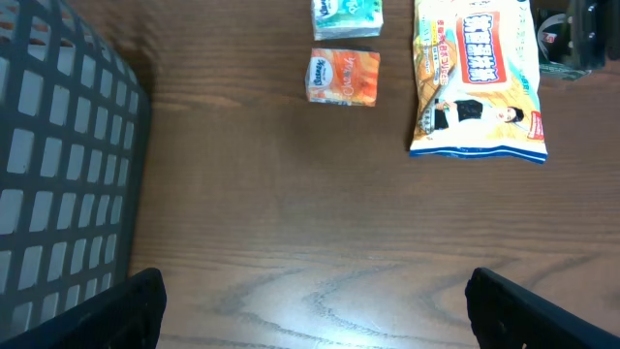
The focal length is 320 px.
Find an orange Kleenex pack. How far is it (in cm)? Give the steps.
Location: (343, 69)
Endpoints: (306, 74), (377, 80)
Apparent size = √((377 - 306)² + (80 - 74)²) = 71 px
Physical size ≈ 7.3 cm
Depth = focal length · physical size / apparent size = 320 · 7.3 / 71 = 32.9 cm
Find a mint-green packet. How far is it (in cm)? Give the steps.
Location: (345, 18)
Endpoints: (313, 20), (382, 15)
Apparent size = √((382 - 313)² + (20 - 15)²) = 69 px
Physical size ≈ 7.3 cm
Depth = focal length · physical size / apparent size = 320 · 7.3 / 69 = 33.9 cm
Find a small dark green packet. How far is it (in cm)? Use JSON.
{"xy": [549, 18], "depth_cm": 32.4}
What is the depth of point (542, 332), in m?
0.063
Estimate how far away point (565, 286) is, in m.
0.316
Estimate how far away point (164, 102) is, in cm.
35.9
